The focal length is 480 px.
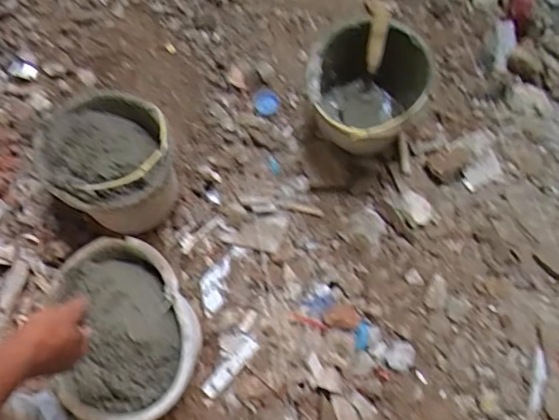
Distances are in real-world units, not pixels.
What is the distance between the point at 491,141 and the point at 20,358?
43.22 inches

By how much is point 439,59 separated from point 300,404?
0.91m

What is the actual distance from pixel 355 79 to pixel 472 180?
35.5 centimetres

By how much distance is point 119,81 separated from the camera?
1.17 meters

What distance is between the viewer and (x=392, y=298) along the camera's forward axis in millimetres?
976

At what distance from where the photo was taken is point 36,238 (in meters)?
1.01

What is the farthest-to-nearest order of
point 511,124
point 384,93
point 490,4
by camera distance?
1. point 490,4
2. point 511,124
3. point 384,93

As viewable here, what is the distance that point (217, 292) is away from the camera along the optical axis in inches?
38.04

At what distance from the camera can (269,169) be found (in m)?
1.10

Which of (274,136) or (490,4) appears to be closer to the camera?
(274,136)

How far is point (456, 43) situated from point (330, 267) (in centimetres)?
70.4

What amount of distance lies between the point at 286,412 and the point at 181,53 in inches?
34.55

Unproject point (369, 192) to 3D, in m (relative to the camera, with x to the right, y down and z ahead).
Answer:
(0.200, -0.039, 1.066)

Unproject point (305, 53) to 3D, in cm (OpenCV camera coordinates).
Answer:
(6.5, -39.0, 120.0)

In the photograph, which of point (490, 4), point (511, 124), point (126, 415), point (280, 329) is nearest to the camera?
point (126, 415)

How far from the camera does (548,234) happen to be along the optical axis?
105.1 centimetres

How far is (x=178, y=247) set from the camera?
40.18 inches

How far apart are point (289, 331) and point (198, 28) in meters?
0.80

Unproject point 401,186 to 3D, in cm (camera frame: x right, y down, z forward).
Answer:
(27.9, -5.3, 110.1)

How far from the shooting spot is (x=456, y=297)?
98.5 cm

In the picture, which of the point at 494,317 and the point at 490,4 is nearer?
the point at 494,317

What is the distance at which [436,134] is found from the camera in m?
1.14

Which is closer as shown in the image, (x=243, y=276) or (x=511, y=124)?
(x=243, y=276)
